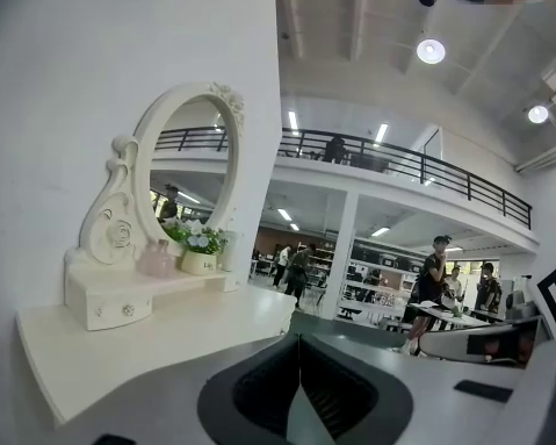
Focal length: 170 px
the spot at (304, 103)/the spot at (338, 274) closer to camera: The spot at (338, 274)
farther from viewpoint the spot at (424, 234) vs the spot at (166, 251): The spot at (424, 234)
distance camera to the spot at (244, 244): 1.17 meters
